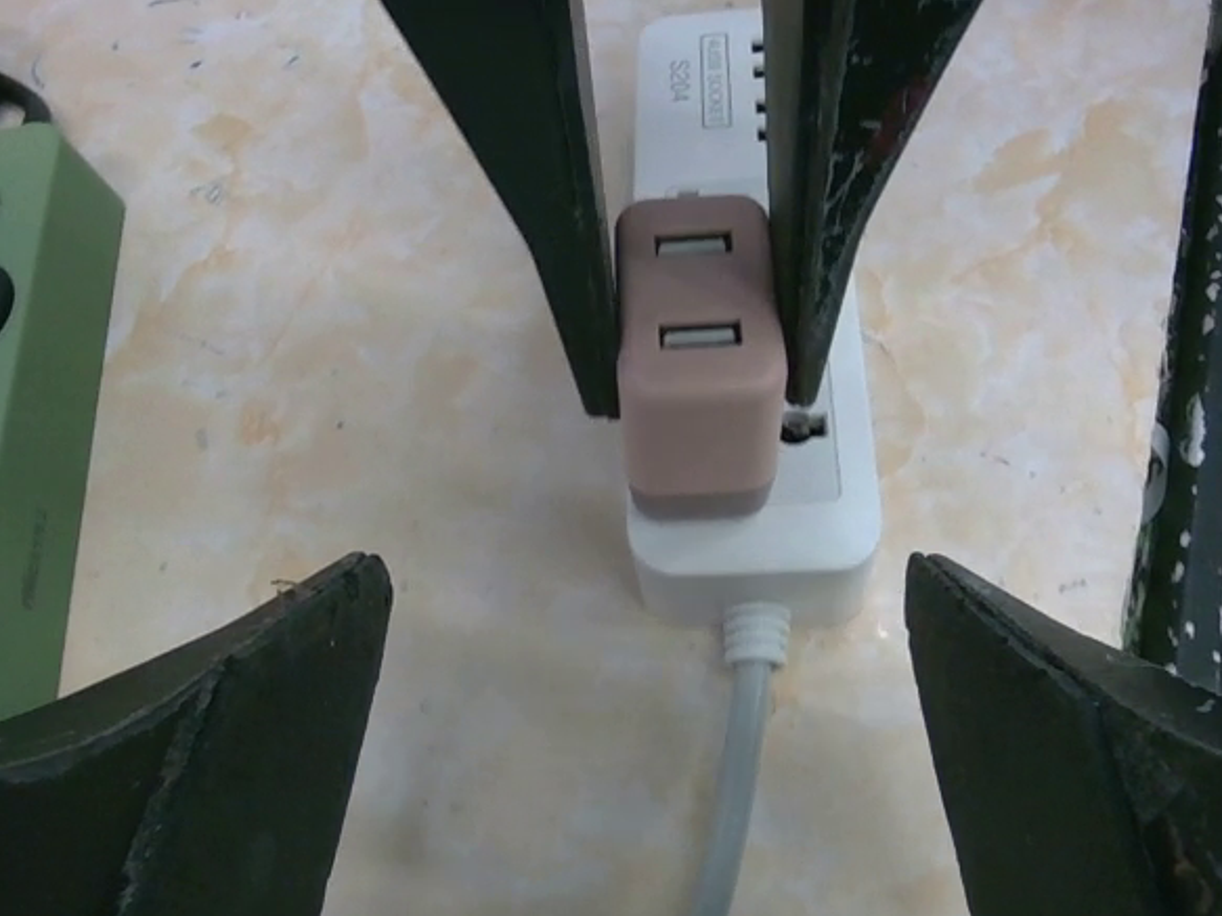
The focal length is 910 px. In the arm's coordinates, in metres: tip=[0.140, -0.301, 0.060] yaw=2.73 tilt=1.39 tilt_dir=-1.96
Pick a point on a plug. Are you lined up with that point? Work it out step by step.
Plug: pixel (699, 361)
Spot straight below the gripper: (674, 666)
Error right in the image ≈ 0.012 m
Error up in the image ≈ 0.023 m
Image right, in the arm's axes = (cos(yaw), sin(yaw)) = (cos(2.73), sin(2.73)) = (-0.916, 0.400)
Image up, in the arm's axes = (-sin(yaw), cos(yaw)) = (-0.400, -0.916)
Move = error right * image right + error up * image up = 0.012 * (-0.916, 0.400) + 0.023 * (-0.400, -0.916) = (-0.020, -0.016) m
New position = tip + move = (0.140, -0.301) + (-0.020, -0.016) = (0.120, -0.317) m
Distance to move = sqrt((-0.020)^2 + (-0.016)^2) = 0.026 m
Lined up (within 0.02 m)? 0.026 >= 0.02, so no
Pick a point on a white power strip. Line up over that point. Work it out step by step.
White power strip: pixel (787, 556)
Spot straight below the gripper: (674, 666)
Error right in the image ≈ 0.024 m
Error up in the image ≈ 0.010 m
Image right, in the arm's axes = (cos(yaw), sin(yaw)) = (cos(2.73), sin(2.73)) = (-0.916, 0.400)
Image up, in the arm's axes = (-sin(yaw), cos(yaw)) = (-0.400, -0.916)
Move = error right * image right + error up * image up = 0.024 * (-0.916, 0.400) + 0.010 * (-0.400, -0.916) = (-0.026, 0.000) m
New position = tip + move = (0.140, -0.301) + (-0.026, 0.000) = (0.114, -0.301) m
Distance to move = sqrt((-0.026)^2 + 0.000^2) = 0.026 m
Lined up before moving (within 0.02 m)? 0.026 >= 0.02, so no
